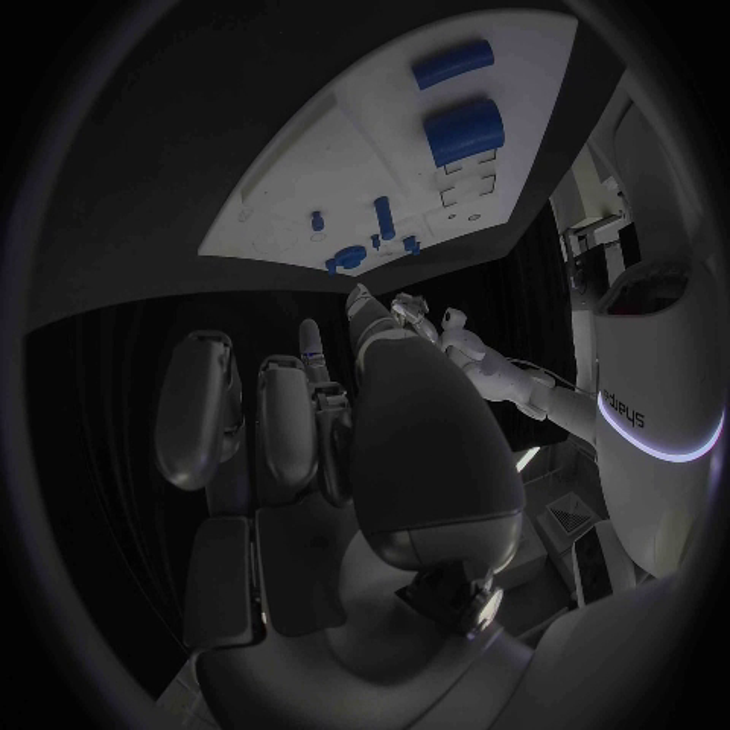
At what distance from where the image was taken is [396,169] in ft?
0.560

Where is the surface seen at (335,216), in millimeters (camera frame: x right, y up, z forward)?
(-28, 136, 211)

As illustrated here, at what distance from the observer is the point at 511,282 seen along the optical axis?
111.9cm

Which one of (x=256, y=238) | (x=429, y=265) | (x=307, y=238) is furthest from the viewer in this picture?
(x=429, y=265)

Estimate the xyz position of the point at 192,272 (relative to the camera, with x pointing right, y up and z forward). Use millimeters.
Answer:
(-253, 109, 234)

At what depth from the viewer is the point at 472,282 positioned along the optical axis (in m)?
1.172

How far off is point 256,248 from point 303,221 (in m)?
0.093

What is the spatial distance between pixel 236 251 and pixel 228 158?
5.42 inches

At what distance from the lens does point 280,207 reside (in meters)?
0.165

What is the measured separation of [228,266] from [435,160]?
30.3cm

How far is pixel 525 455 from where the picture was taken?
145.6cm

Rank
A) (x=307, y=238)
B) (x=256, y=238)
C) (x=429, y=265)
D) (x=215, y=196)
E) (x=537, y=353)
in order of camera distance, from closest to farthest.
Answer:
(x=215, y=196), (x=256, y=238), (x=307, y=238), (x=429, y=265), (x=537, y=353)

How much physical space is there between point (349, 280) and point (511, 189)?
16.86 inches

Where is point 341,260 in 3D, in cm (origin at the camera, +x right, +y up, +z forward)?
(-3.4, 15.1, 35.4)

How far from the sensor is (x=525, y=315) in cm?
110.4

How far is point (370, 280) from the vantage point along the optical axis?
61.1 cm

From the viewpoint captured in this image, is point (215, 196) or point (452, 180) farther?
point (452, 180)

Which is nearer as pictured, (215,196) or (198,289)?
(215,196)

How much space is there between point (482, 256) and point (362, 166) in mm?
609

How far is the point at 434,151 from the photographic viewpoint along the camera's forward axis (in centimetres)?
11.9

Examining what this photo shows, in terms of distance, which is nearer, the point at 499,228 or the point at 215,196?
the point at 215,196

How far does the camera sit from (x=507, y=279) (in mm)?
1129

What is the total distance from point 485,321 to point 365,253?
1.145m
